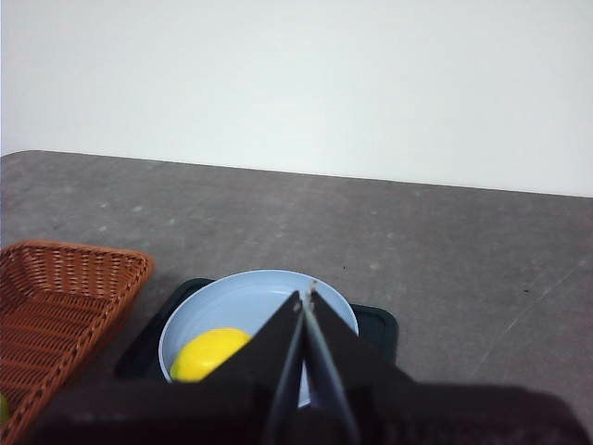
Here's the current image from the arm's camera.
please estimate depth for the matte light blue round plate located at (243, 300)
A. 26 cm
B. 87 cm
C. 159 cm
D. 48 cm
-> D
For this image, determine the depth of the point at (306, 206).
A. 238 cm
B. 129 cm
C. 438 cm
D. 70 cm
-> D
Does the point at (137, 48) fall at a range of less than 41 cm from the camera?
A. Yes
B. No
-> B
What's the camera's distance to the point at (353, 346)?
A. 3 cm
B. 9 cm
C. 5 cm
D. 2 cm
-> B
